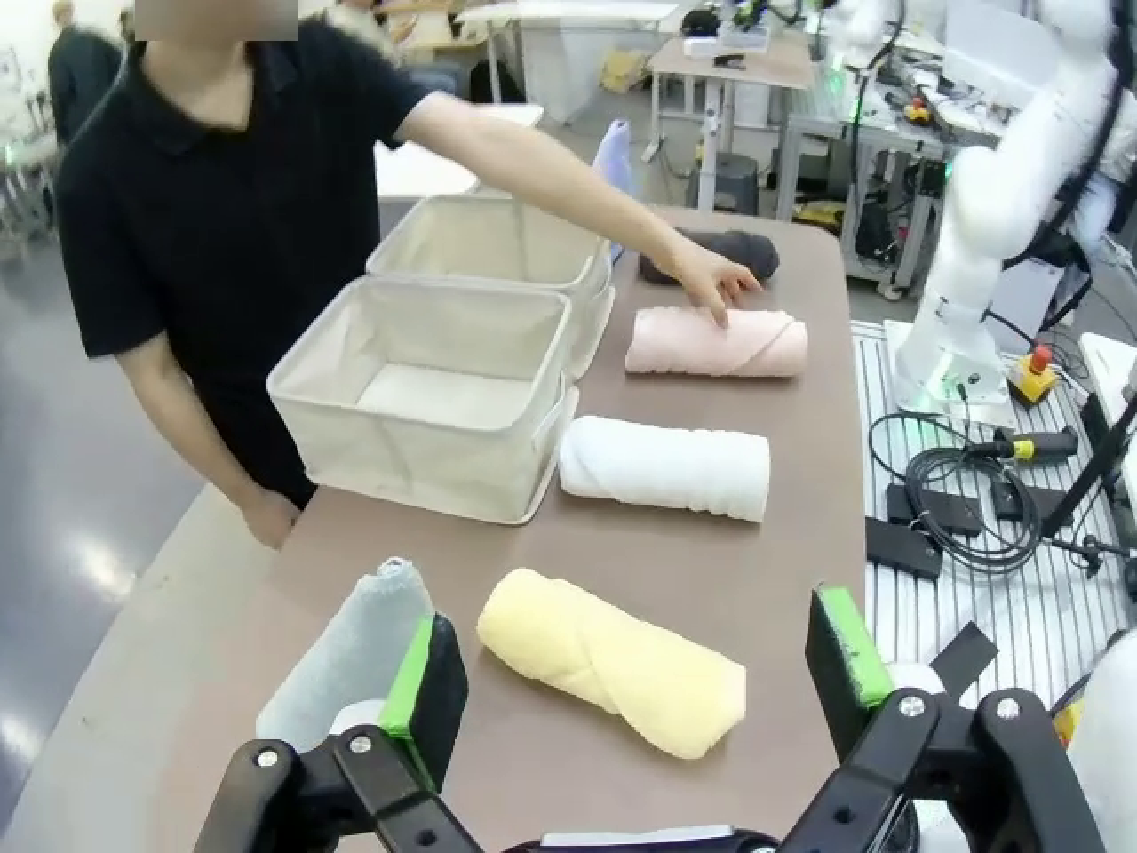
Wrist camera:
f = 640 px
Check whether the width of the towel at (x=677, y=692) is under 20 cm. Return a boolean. True
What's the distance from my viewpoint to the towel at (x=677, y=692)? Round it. Around 0.46 m.
